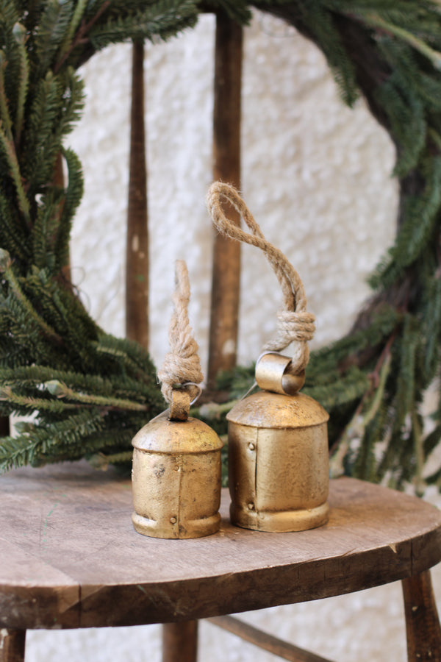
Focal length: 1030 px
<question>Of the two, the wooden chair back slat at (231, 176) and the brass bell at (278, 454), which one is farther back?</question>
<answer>the wooden chair back slat</answer>
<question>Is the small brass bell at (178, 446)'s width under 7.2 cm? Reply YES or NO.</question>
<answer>YES</answer>
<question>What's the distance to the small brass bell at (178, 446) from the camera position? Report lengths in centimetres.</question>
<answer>63.0 cm</answer>
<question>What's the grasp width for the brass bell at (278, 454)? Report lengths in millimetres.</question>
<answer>62 mm</answer>
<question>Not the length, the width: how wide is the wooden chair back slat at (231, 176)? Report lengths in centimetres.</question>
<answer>2.7 cm</answer>
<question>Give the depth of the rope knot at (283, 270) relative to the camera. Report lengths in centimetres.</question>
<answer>66.9 cm</answer>
